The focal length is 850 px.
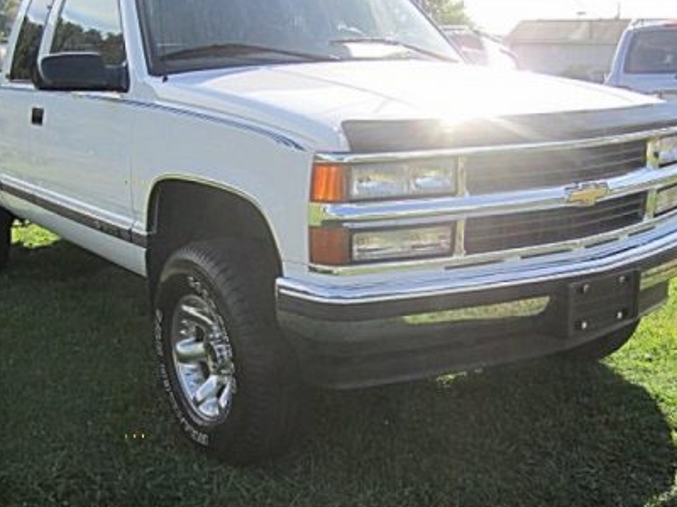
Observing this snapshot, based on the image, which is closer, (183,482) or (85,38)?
(183,482)

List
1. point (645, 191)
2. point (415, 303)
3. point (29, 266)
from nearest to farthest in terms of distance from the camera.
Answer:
point (415, 303)
point (645, 191)
point (29, 266)

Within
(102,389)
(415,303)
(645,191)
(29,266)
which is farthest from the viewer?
(29,266)

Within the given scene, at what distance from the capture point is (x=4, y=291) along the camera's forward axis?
5.53 metres

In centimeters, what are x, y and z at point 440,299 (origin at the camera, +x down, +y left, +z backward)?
(14, -32, -267)

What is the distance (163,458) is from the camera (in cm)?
325

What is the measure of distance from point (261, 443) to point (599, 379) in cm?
175

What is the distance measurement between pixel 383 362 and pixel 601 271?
0.85m

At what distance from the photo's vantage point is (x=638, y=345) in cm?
440

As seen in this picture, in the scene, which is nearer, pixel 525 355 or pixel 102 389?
pixel 525 355

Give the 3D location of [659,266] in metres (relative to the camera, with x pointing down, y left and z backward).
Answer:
(0.05, -1.21, -3.23)

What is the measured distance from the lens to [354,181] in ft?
8.51

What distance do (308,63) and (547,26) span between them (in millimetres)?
59125

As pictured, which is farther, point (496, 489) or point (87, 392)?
point (87, 392)

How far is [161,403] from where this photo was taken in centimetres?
374

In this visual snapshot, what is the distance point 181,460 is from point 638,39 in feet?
27.2

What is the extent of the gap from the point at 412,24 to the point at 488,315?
2151mm

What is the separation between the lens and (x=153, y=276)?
3677 mm

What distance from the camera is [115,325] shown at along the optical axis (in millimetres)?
4793

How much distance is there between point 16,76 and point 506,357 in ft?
11.6

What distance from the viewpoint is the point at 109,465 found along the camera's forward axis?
3198 mm

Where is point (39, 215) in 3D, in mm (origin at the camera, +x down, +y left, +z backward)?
(-214, 1675, -4772)

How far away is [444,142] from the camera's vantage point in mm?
2672
